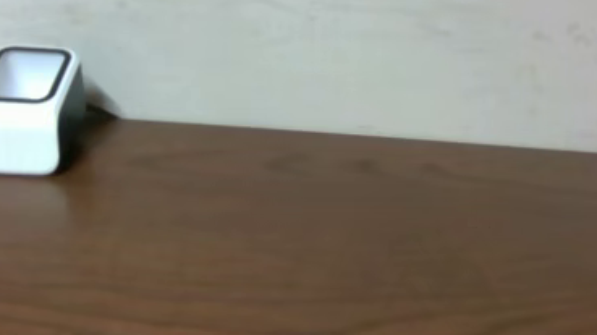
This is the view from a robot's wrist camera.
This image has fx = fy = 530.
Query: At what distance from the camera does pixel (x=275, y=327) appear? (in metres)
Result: 0.325 m
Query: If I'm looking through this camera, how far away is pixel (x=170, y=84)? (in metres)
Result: 0.583 m
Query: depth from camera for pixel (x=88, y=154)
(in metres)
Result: 0.515 m
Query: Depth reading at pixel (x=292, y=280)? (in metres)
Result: 0.367 m
